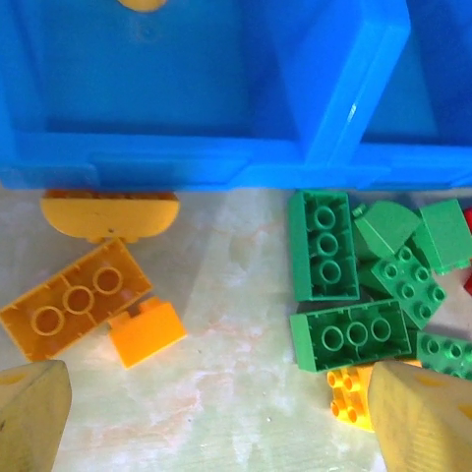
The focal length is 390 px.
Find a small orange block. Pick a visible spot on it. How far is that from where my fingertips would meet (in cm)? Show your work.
Where the fingertips would meet: pixel (218, 356), depth ≈ 9.5 cm
Small orange block: pixel (147, 332), depth ≈ 17.7 cm
Ahead = object depth - fingertip depth = 17.7 - 9.5 = 8.2 cm
Right of the fingertips ≈ -3.1 cm
Down from the fingertips ≈ 1.5 cm
Straight-line distance = sqrt(ahead^2 + right^2 + down^2) = sqrt(8.2^2 + (-3.1)^2 + 1.5^2) = 8.9 cm
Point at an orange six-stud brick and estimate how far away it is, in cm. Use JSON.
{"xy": [77, 300], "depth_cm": 18.3}
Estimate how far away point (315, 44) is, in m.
0.17
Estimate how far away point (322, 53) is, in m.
0.17
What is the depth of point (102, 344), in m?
0.20
